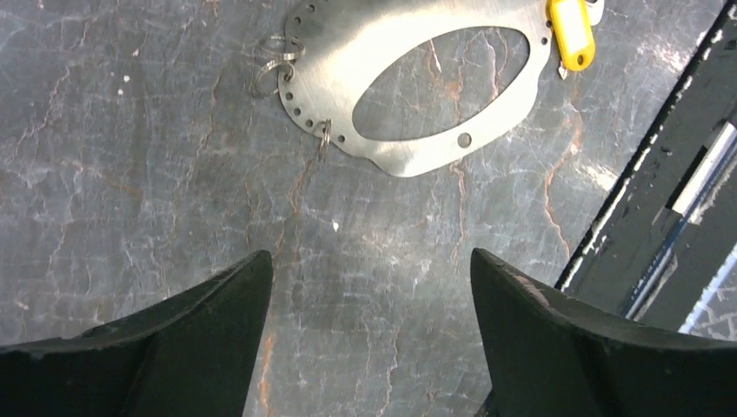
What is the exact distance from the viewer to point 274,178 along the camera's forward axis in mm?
212

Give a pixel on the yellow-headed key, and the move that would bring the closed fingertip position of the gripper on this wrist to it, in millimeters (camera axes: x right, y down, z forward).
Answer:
(570, 35), offset (117, -121, 70)

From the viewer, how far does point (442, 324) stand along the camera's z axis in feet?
0.836

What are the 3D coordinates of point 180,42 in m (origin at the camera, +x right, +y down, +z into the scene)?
(-0.098, -0.084, 0.187)

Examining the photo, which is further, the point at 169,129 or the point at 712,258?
the point at 712,258

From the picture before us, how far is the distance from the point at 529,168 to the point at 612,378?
0.196 m

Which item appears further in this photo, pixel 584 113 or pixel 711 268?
pixel 711 268

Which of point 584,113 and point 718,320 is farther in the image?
point 718,320

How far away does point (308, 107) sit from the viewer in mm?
205

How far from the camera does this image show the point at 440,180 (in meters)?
0.230

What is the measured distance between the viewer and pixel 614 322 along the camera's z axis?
3.14 inches

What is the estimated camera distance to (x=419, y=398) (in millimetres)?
265

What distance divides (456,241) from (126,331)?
0.197m

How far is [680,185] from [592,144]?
0.082 metres

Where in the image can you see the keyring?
[408,157]

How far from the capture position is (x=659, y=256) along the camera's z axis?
0.899 feet

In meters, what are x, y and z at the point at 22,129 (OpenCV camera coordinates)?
(-0.174, -0.039, 0.184)

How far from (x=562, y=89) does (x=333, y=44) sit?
14.3 centimetres

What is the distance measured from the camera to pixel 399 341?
25.2 cm
